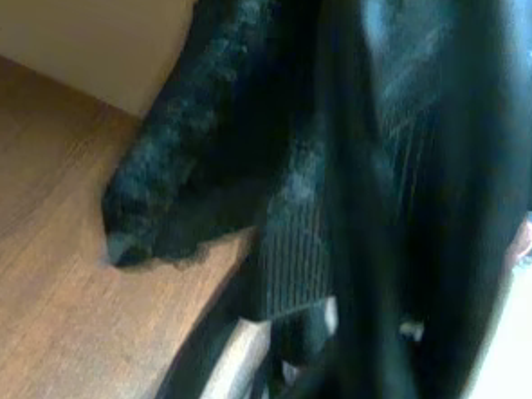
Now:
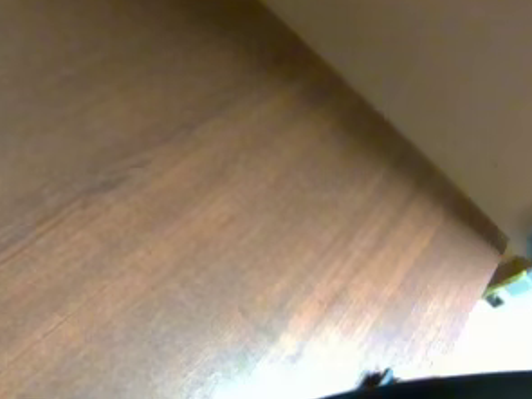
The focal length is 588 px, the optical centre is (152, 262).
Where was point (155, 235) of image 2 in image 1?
[25, 319]
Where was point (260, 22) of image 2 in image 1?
[66, 99]
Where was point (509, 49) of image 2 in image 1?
hidden
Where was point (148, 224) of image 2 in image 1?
[15, 312]
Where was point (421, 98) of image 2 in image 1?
hidden
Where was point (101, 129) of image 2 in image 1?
out of view
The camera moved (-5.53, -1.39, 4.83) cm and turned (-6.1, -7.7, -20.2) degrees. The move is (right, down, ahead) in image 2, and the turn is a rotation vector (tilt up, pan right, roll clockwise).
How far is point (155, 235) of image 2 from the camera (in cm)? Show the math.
Match in image 1: (25, 319)
Lens distortion: small
Without the rotation = (25, 319) rotated by (6.1, 7.7, 20.2) degrees = (104, 224)
Parallax in x = 104 − 155 = -51 px
Pixels from centre = 104 − 152 = -48 px
Depth = (focal length × move right − pixels from centre × move ahead) ÷ parallax = (588 × (-5.53) − (-48) × 4.83) ÷ (-51) = (-3251.64 − (-231.84)) ÷ (-51) = -3019.8 ÷ (-51) = 59.2 cm
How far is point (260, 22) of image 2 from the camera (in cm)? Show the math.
Match in image 1: (66, 99)
Lens distortion: small
Without the rotation = (66, 99) rotated by (6.1, 7.7, 20.2) degrees = (217, 25)
Parallax in x = 217 − 260 = -43 px
Pixels from centre = 217 − 152 = 65 px
Depth = (focal length × move right − pixels from centre × move ahead) ÷ parallax = (588 × (-5.53) − 65 × 4.83) ÷ (-43) = (-3251.64 − 313.95) ÷ (-43) = -3565.59 ÷ (-43) = 82.9 cm
